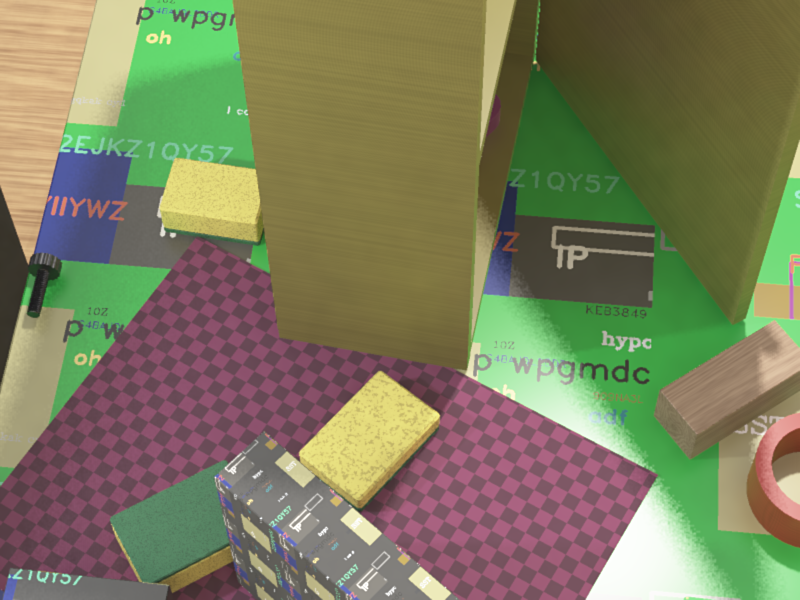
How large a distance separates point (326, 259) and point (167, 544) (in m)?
0.26

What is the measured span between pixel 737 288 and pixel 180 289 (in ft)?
1.60

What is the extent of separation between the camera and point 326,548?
1.25 meters

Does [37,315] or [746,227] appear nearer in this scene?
[746,227]

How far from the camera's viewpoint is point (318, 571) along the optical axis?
124.2 cm

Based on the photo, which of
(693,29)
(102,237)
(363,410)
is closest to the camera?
(693,29)

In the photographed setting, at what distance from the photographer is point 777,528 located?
144.9 centimetres

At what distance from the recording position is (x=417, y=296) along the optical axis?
4.779 feet

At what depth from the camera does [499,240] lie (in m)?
1.62

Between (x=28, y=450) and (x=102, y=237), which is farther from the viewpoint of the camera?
(x=102, y=237)

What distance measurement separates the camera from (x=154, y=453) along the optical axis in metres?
1.51

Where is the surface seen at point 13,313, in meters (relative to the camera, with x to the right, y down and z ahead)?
(-0.510, 0.018, 2.358)

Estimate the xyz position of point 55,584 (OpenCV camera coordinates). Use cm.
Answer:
(-26.4, 21.8, 136.9)

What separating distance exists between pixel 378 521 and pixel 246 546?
16.1 cm

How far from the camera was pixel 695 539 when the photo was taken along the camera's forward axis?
146.3 cm

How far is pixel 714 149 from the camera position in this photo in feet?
4.75

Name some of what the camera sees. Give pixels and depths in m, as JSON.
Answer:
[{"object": "bolt", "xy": [42, 274], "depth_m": 1.580}]

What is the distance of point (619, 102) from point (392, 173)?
1.118 feet
